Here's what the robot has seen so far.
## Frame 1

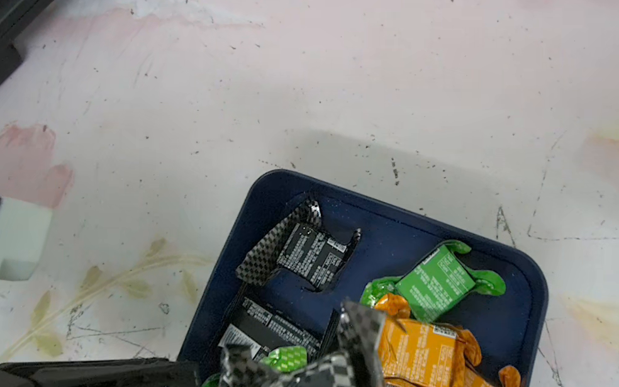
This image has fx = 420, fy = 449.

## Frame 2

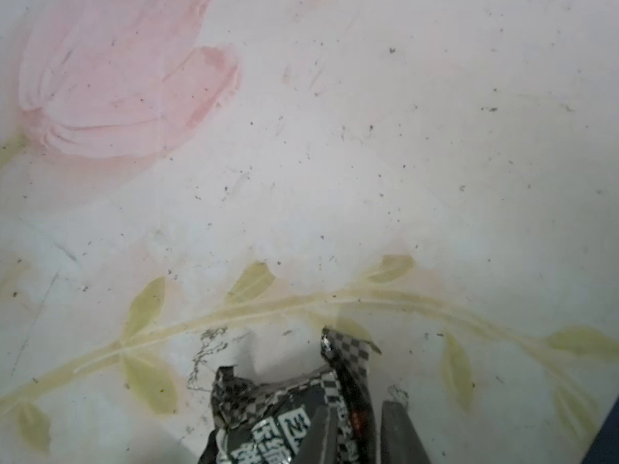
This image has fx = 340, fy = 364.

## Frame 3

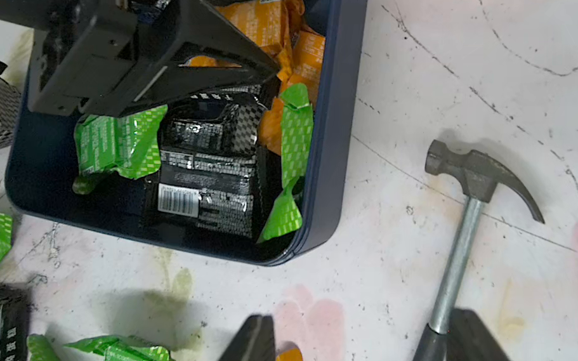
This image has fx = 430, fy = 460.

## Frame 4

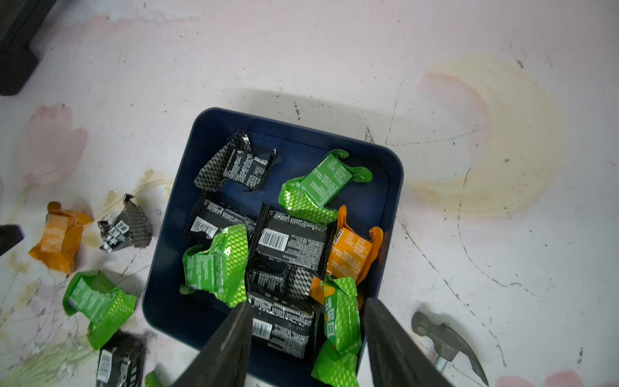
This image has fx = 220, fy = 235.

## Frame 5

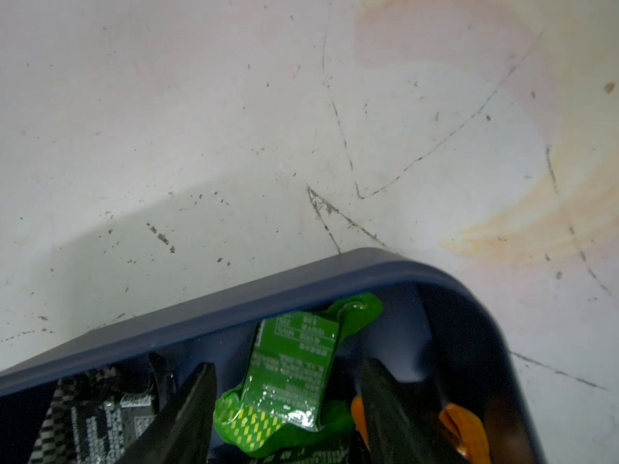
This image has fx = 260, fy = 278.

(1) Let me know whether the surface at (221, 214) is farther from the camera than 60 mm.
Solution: Yes.
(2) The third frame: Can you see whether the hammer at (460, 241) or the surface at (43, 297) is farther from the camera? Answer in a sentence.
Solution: For the hammer at (460, 241) versus the surface at (43, 297), the deeper object is the surface at (43, 297).
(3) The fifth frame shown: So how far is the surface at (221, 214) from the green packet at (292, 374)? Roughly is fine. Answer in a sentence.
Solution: The distance from the surface at (221, 214) to the green packet at (292, 374) is 75 mm.
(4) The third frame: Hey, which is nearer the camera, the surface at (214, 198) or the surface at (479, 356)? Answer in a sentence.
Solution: In the depth comparison of the surface at (214, 198) and the surface at (479, 356), the closer one is the surface at (479, 356).
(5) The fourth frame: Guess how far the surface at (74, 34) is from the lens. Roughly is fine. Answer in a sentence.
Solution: The camera is separated from the surface at (74, 34) by 304 mm.
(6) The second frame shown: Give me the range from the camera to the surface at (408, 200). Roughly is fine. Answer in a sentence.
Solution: The image puts the surface at (408, 200) at a depth of 137 mm.
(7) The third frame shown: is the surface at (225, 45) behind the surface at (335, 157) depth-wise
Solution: No.
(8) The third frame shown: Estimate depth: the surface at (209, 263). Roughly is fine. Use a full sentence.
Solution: The distance between the camera and the surface at (209, 263) comes out to 292 mm.
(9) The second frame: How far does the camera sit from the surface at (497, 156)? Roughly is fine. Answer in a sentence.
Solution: The camera sees the surface at (497, 156) at a depth of 132 mm.
